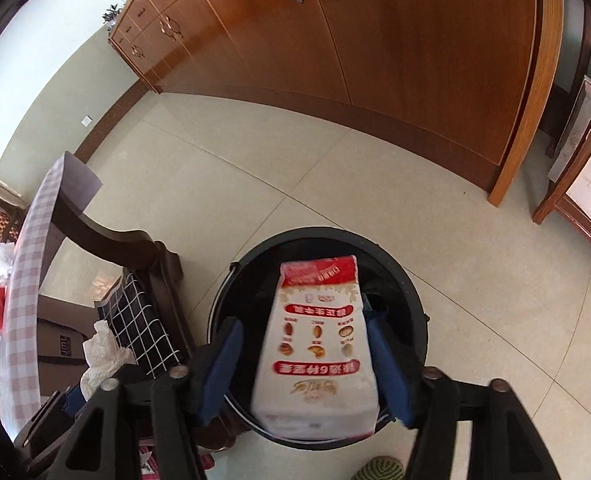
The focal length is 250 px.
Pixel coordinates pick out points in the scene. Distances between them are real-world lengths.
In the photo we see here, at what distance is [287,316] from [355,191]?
0.502m

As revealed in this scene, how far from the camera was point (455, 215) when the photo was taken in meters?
0.471

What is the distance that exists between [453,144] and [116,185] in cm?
155.0

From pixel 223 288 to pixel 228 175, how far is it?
558 millimetres

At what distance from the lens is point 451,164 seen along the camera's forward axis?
490 millimetres

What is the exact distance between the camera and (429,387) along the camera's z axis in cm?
6.4

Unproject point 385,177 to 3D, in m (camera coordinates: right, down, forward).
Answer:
(0.215, -0.153, 0.571)

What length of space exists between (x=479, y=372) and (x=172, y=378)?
50.4 cm

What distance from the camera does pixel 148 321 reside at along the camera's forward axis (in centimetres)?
48.4

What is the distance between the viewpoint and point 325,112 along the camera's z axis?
0.687 meters

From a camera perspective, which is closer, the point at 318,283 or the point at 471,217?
the point at 318,283

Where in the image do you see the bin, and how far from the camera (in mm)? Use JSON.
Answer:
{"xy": [407, 285], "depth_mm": 227}

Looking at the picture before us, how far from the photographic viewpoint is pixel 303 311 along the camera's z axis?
0.436 ft

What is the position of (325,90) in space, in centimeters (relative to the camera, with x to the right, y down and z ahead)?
(7.6, -39.9, 58.4)

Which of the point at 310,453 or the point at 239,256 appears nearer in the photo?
the point at 310,453

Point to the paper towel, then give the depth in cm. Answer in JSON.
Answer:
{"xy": [102, 355], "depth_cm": 9.8}

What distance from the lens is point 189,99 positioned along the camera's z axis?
4.102 ft

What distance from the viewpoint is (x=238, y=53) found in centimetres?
63.8

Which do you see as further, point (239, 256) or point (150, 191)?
point (150, 191)
